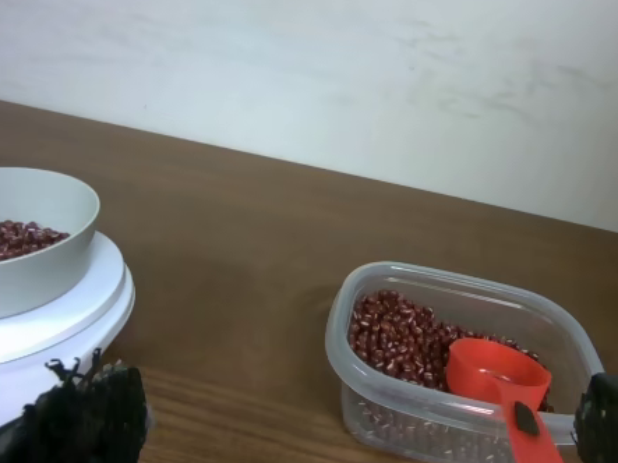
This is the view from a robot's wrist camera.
(1) Could you estimate how far the white bowl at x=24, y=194 is from the camera? Answer in cm. Round it. Just the number.
Solution: 31
(2) Could you estimate how far the scoop is from the camera? Answer in cm. Round it. Just the number.
Solution: 29
(3) Left or right: where is the scoop relative to the jaws?
Solution: right
(4) how much to nudge the hand left or right for the white bowl
Answer in cm. Round it.
Solution: left: 24
